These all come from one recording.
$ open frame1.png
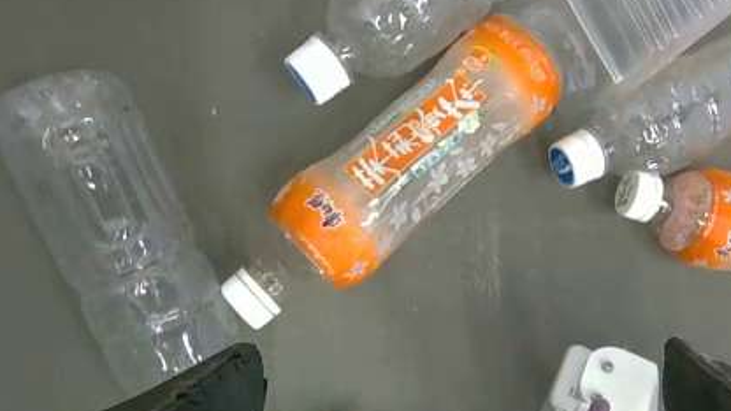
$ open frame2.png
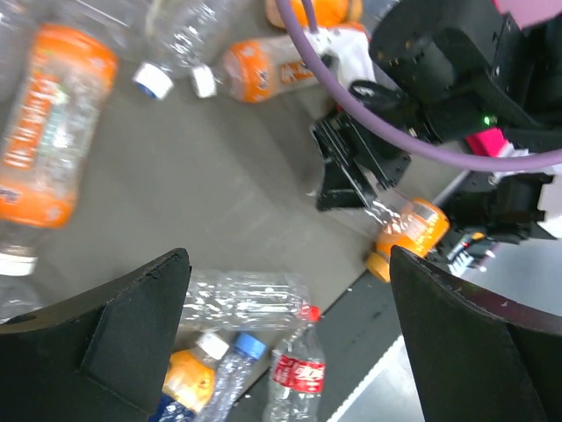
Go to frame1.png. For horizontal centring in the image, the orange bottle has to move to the left.
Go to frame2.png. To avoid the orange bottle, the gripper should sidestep left.
